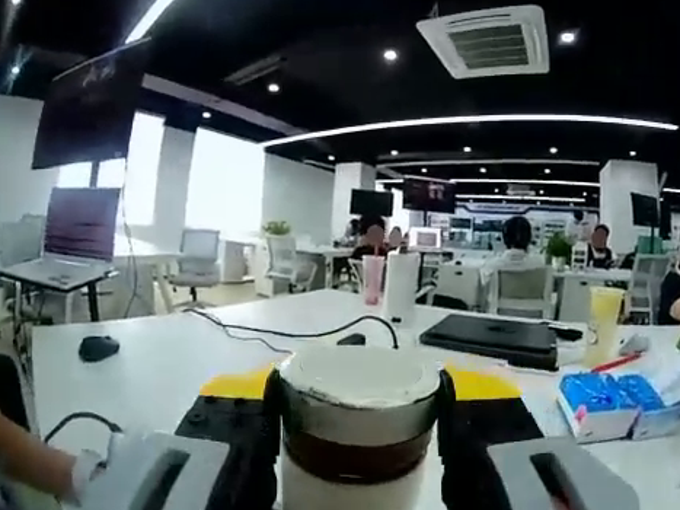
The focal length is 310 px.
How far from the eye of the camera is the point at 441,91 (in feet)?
10.56

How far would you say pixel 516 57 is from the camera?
1.86m

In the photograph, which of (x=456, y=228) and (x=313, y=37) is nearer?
(x=313, y=37)

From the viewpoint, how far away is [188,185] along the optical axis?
4.49 meters

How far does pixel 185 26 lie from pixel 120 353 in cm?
316.6

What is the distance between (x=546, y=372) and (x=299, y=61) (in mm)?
3553

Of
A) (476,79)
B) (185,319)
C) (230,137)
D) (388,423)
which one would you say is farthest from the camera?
(230,137)

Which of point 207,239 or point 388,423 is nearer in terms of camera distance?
point 388,423

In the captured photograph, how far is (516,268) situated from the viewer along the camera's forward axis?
1.84 metres

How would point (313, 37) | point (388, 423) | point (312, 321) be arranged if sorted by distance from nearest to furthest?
point (388, 423)
point (312, 321)
point (313, 37)

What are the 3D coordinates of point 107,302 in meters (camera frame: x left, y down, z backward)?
(2.055, 0.457, -2.116)

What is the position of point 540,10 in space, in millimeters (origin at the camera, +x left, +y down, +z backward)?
(-1334, -1612, -1218)

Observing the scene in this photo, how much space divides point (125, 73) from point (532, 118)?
12.920 ft

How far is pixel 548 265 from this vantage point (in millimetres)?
1810

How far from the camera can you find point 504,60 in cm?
195.4

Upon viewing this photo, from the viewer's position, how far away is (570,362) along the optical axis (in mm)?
524

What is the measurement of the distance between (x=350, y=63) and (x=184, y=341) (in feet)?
10.71

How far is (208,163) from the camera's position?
4.79 metres

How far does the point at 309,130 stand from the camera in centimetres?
501.2

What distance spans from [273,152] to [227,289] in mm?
3119

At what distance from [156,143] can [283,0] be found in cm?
313.3

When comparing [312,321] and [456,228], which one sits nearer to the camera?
[312,321]

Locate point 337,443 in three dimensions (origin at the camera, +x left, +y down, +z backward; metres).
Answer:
(0.002, 0.059, -0.084)
